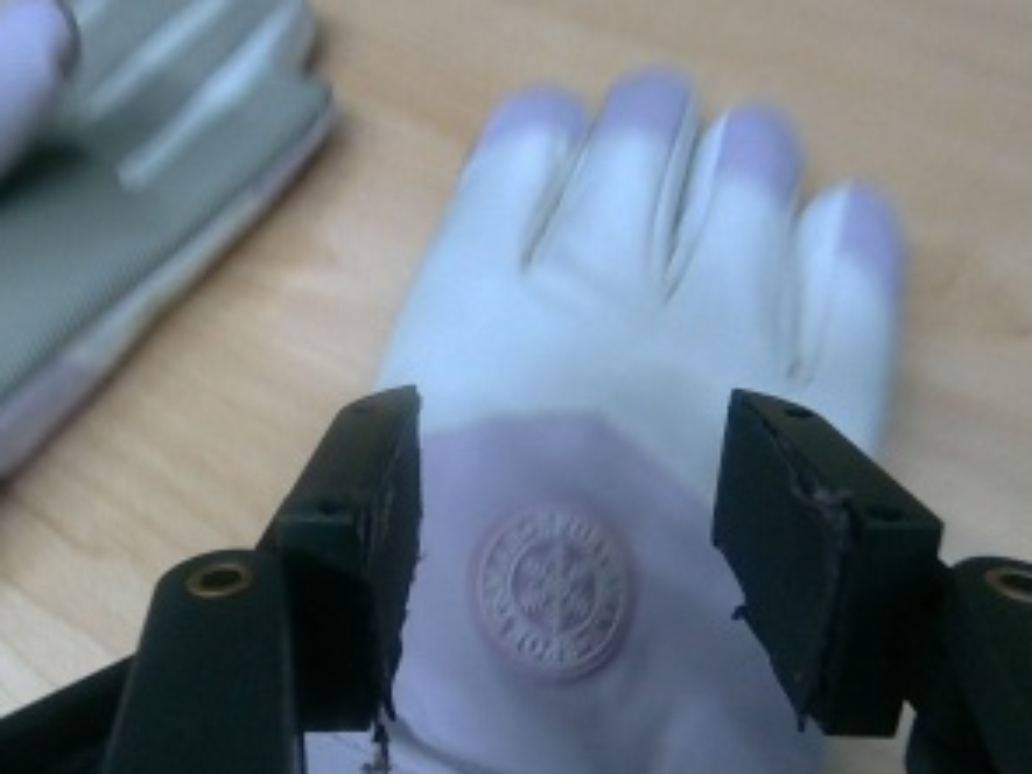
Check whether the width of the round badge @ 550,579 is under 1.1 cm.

No

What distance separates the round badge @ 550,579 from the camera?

Approximately 13.1 cm

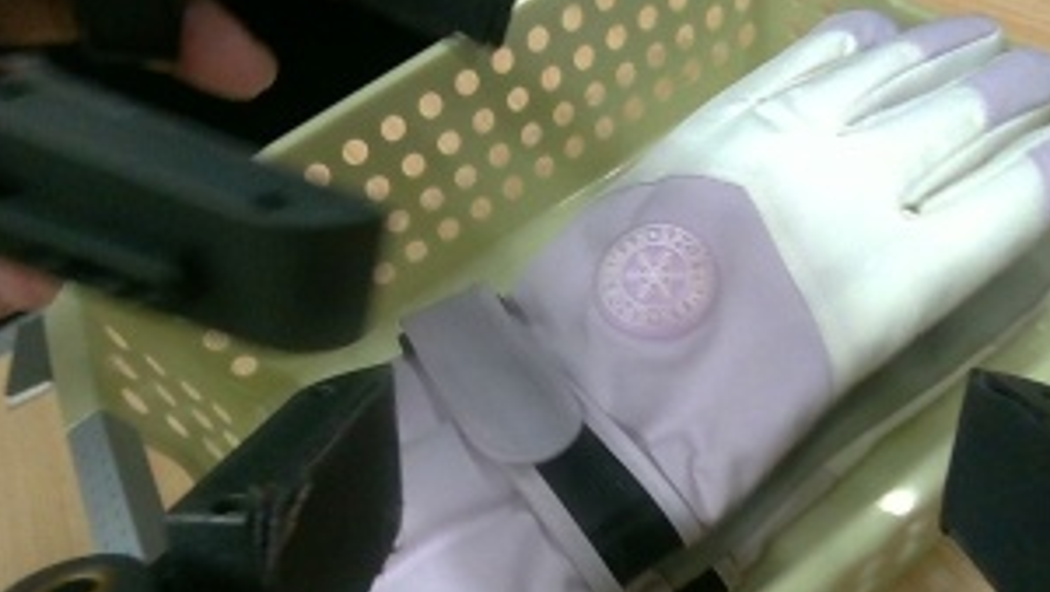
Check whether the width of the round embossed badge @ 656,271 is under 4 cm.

Yes

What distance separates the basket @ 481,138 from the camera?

Approximately 27.6 cm

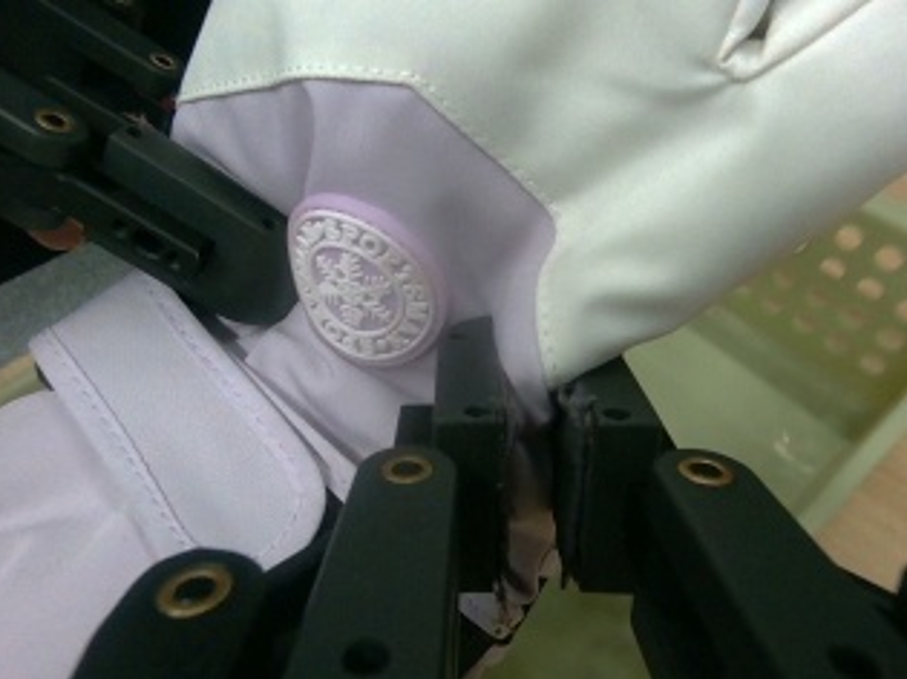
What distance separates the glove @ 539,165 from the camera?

Approximately 7.8 cm

